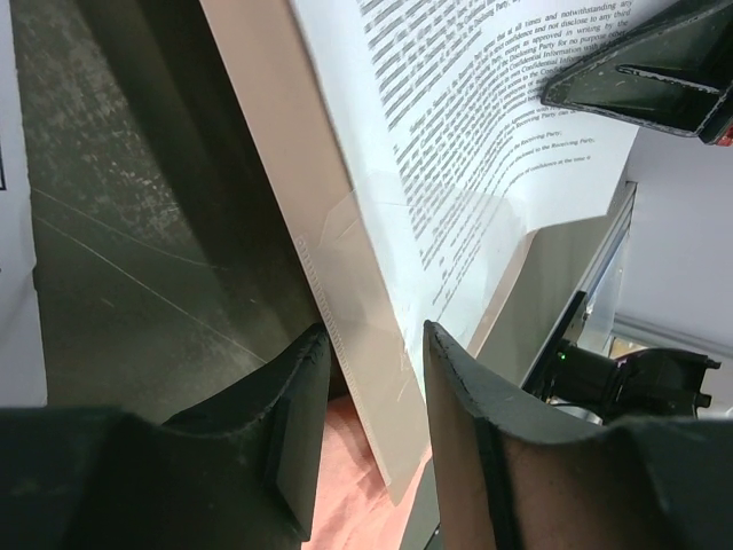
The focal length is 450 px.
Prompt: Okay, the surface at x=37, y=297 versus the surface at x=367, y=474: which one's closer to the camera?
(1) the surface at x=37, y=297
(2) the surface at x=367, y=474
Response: 1

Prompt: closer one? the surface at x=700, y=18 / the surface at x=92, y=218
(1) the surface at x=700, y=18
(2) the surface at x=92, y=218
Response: 2

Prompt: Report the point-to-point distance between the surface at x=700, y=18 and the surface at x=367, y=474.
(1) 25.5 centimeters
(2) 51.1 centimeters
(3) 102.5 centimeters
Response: 1

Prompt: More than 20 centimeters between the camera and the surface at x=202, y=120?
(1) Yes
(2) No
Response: 2

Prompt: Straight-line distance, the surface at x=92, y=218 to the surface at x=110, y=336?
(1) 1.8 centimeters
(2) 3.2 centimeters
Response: 2

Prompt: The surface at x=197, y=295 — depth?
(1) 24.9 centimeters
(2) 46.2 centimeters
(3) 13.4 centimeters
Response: 3

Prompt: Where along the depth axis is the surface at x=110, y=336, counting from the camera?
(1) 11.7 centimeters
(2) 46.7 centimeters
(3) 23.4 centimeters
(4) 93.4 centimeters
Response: 1

